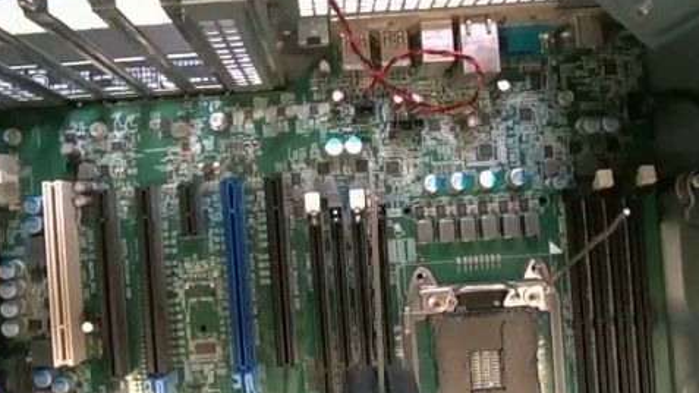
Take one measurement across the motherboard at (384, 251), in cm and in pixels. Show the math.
True size ~ 31.5 cm
Edge pixels: (3, 297), (652, 219)
Size in the image = sqrt((652 - 3)**2 + (297 - 219)**2) = 654 px
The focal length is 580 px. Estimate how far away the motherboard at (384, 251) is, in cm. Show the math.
Depth = focal length * true size / size in the image = 580 * 31.5 / 654 = 27.9 cm
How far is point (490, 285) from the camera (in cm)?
27.9
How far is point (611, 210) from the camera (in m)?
0.28
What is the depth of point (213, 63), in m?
0.23
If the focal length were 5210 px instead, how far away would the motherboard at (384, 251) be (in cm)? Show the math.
Depth = focal length * true size / size in the image = 5210 * 31.5 / 654 = 250.9 cm
